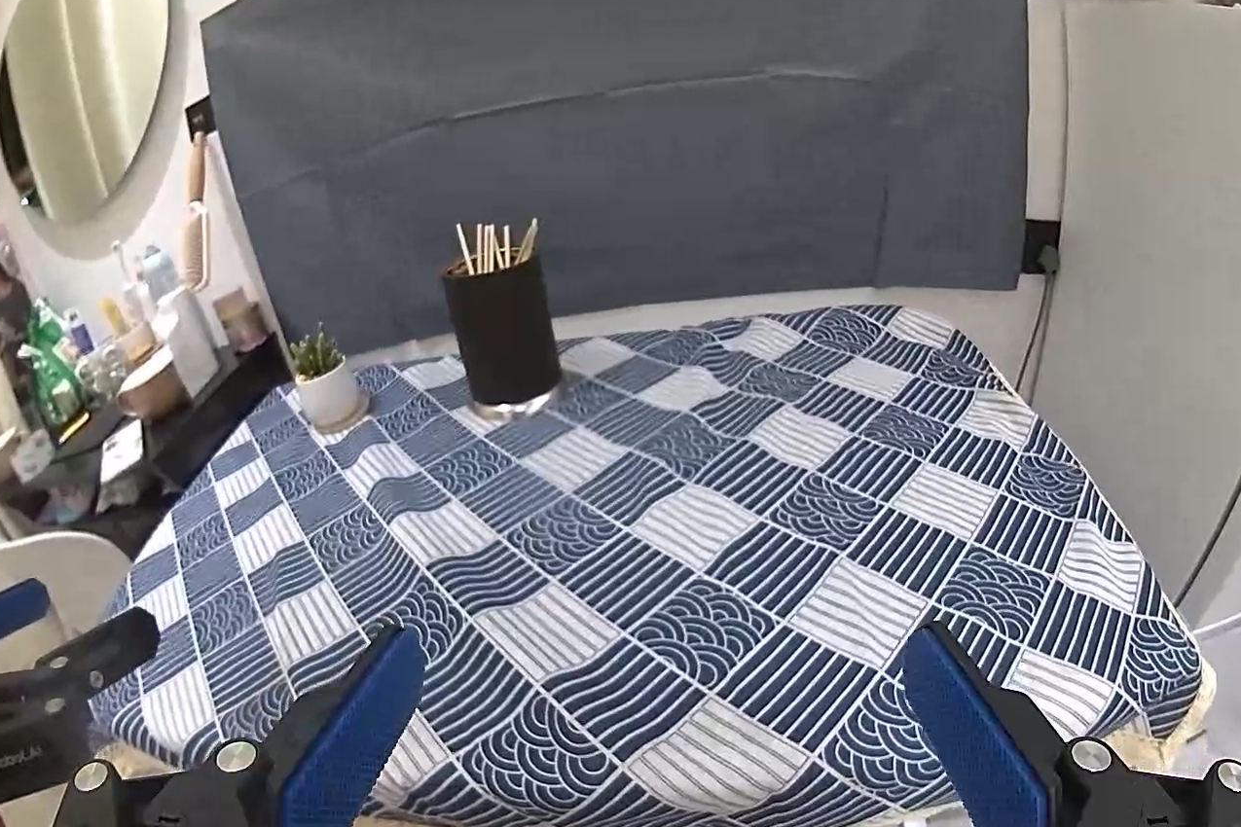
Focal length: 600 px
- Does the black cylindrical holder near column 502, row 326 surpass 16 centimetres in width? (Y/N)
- N
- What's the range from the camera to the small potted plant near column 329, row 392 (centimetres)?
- 63.0 centimetres
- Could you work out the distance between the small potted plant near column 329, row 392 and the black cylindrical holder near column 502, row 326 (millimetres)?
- 243 millimetres
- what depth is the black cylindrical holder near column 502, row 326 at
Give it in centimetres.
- 57.9 centimetres
